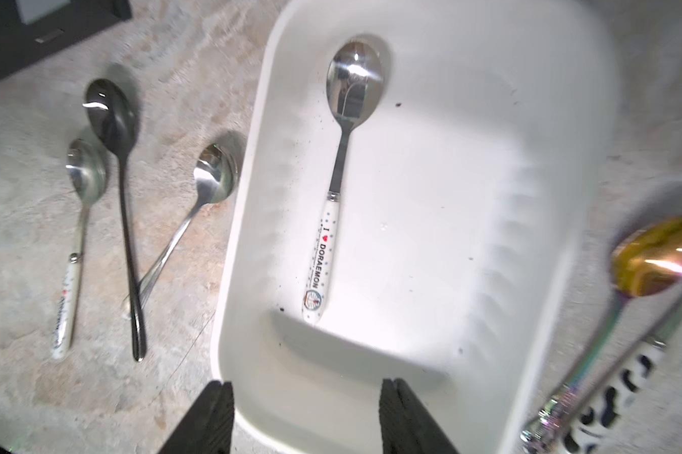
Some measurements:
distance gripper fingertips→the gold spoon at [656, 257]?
0.219 metres
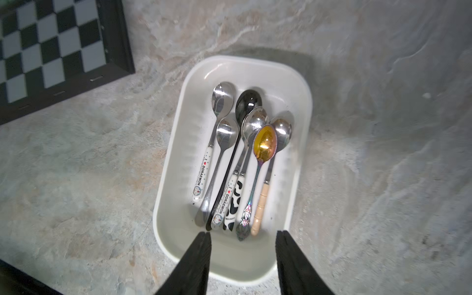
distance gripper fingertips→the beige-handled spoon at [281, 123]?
0.168 metres
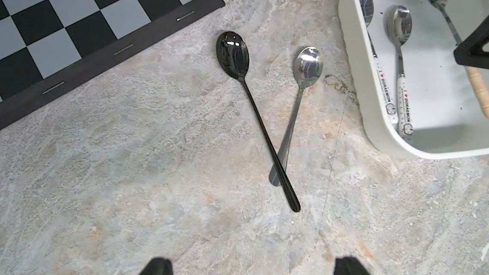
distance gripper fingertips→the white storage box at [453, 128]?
0.358 metres
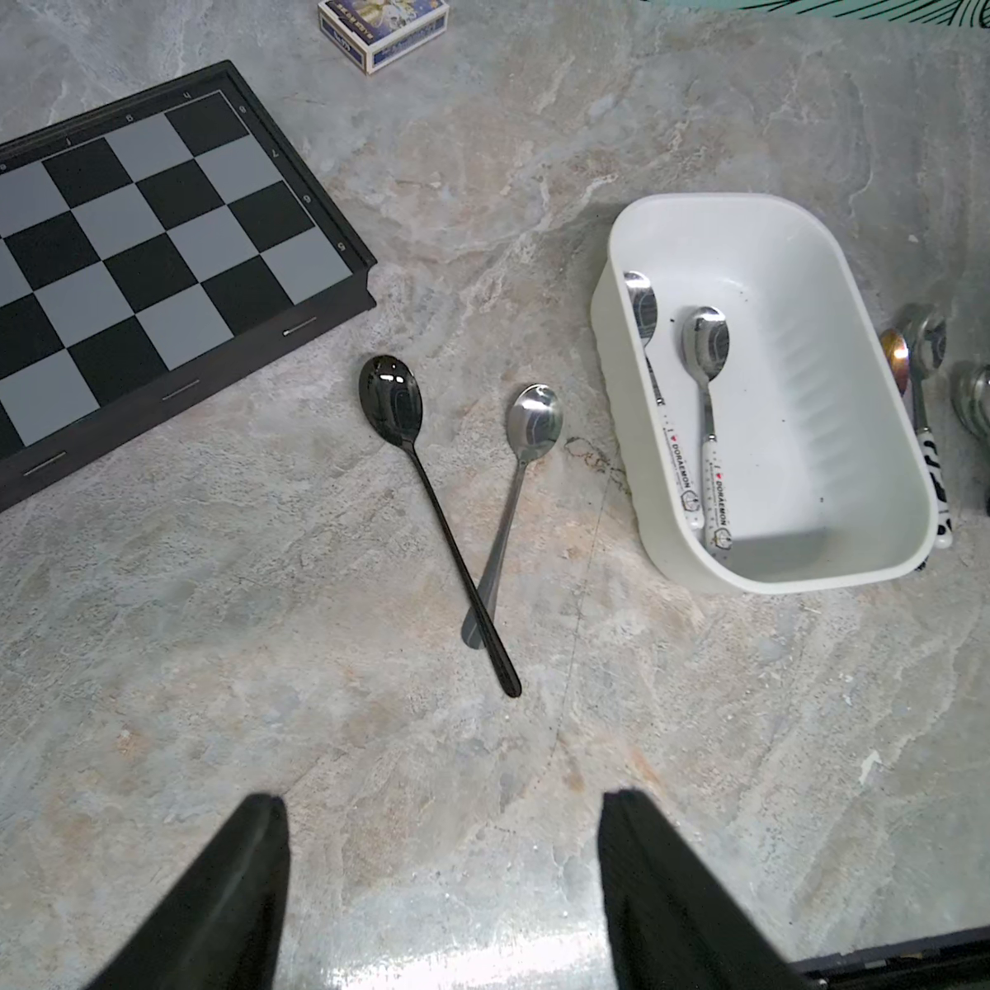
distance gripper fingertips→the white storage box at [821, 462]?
0.391 metres
